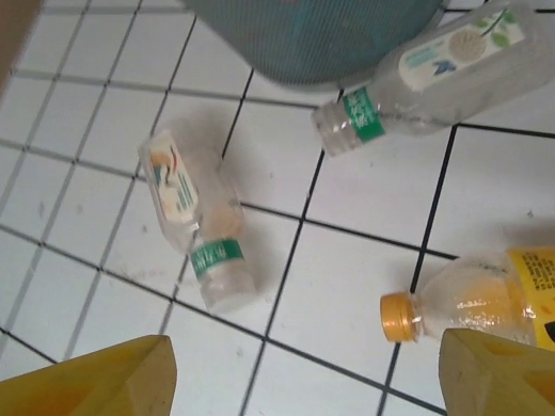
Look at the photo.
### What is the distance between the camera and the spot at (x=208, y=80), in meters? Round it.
I'd say 0.44 meters.

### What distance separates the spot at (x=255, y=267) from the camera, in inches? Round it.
About 14 inches from the camera.

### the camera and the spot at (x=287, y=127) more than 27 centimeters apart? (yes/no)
yes

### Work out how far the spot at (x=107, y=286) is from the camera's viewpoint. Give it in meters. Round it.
Looks like 0.42 meters.

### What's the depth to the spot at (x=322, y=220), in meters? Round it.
Roughly 0.34 meters from the viewpoint.

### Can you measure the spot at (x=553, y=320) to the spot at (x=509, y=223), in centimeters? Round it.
Estimated: 9 centimeters.

